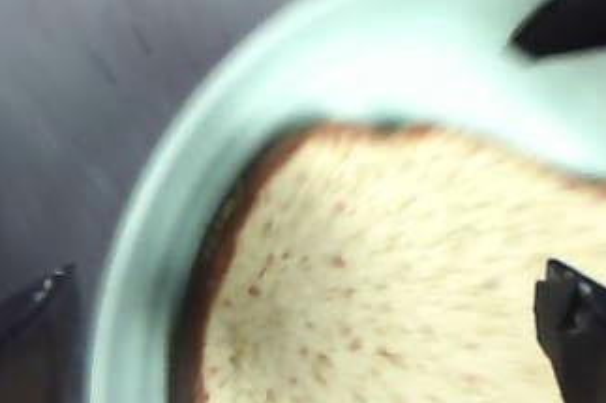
Query: Please tell me how far I should go up or down in the gripper's frame to center on the bread at 428,345. I need it in inches. Return JSON. Use signs: + is down.
Result: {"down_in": 2.3}
Query: how much to nudge the hand left or right for the bread at 428,345
I need it in inches. Return JSON. Count right as positive.
Result: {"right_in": 1.1}
